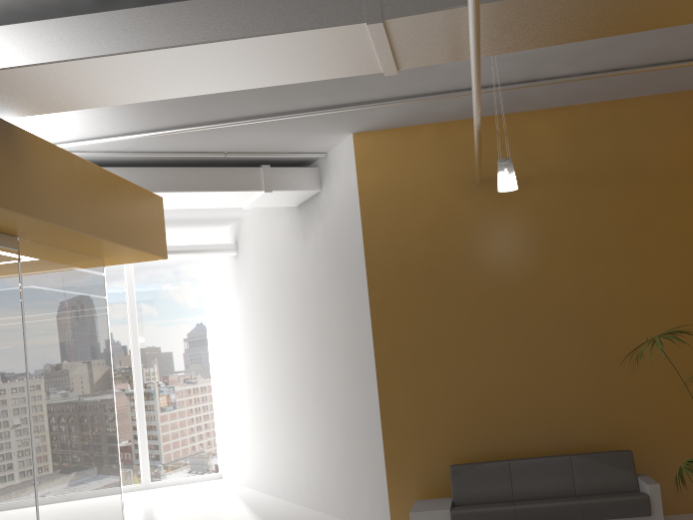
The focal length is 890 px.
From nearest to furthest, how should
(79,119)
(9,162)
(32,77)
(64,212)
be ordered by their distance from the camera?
(32,77), (9,162), (64,212), (79,119)

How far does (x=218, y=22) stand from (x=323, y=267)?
18.6 ft

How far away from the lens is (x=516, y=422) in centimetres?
944

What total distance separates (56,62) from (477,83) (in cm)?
281

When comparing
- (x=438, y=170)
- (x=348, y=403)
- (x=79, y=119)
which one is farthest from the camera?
(x=348, y=403)

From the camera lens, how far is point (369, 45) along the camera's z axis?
6.01 m

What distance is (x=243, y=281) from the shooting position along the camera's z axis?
14.7 m

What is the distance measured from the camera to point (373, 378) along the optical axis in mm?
9797

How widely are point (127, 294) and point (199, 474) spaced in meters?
3.67

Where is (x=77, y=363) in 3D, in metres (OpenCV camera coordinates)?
(-2.58, 1.00, 8.56)

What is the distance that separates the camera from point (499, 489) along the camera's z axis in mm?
8936

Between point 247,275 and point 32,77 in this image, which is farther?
point 247,275

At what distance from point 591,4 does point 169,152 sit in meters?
5.71

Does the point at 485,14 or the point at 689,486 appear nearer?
the point at 485,14

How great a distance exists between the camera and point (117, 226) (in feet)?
28.4

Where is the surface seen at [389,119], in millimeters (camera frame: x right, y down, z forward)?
(471, -1512, 9621)

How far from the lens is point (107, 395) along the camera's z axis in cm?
912

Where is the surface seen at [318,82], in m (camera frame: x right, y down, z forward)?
(-0.26, -1.62, 8.20)

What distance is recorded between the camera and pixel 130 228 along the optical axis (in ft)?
29.5

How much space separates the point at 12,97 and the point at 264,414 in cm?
838

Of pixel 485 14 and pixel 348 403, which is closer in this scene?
pixel 485 14

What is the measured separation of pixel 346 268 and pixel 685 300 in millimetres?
3806

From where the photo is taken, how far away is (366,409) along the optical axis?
32.9ft
